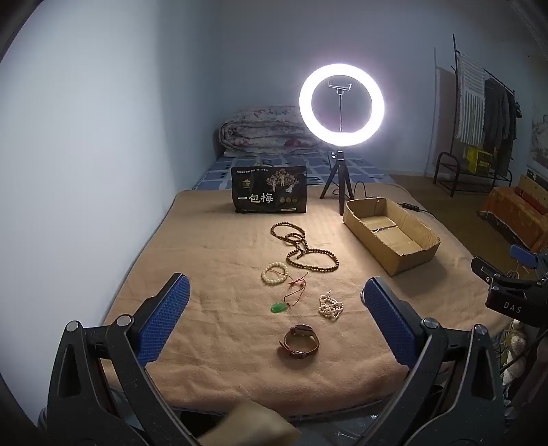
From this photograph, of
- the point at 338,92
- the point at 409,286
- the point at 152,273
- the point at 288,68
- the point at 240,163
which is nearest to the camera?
the point at 409,286

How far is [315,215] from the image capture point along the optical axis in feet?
2.163

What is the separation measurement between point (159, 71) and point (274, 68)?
4.091ft

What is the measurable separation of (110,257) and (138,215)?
16.9cm

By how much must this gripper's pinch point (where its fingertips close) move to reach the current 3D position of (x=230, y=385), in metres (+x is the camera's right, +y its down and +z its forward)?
(-0.066, 0.218, 0.105)

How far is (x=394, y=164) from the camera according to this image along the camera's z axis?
6.387 ft

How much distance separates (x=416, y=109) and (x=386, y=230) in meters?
1.935

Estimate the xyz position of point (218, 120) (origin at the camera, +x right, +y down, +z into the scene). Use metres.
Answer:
(-0.413, -0.706, 1.402)

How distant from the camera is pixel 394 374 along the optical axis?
224 mm

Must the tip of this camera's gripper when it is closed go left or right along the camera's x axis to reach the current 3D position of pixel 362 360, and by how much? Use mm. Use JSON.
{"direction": "right", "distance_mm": 141}

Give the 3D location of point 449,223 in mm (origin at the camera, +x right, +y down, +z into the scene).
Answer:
(1286, 50, 1154)

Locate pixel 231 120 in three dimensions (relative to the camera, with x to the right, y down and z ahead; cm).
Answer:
(-28.0, -62.5, 125.0)

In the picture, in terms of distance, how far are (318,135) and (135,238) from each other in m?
0.618

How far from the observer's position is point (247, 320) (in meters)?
0.347

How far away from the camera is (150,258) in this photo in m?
0.480

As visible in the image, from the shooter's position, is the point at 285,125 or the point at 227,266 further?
the point at 285,125

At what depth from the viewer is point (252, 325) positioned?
337 mm

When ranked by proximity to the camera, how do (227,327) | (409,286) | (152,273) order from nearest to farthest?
(227,327) < (409,286) < (152,273)

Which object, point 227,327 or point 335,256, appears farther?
point 335,256

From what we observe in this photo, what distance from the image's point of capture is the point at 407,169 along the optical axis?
1963mm

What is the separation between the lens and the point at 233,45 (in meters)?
1.322

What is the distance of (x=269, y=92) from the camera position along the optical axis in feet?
5.144

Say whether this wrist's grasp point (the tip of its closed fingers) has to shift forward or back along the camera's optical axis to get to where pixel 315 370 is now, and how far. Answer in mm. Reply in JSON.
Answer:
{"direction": "forward", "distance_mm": 126}

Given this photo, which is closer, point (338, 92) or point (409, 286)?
point (409, 286)

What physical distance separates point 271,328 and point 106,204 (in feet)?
1.470

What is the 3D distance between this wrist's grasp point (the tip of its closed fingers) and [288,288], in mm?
302

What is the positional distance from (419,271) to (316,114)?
20.52 inches
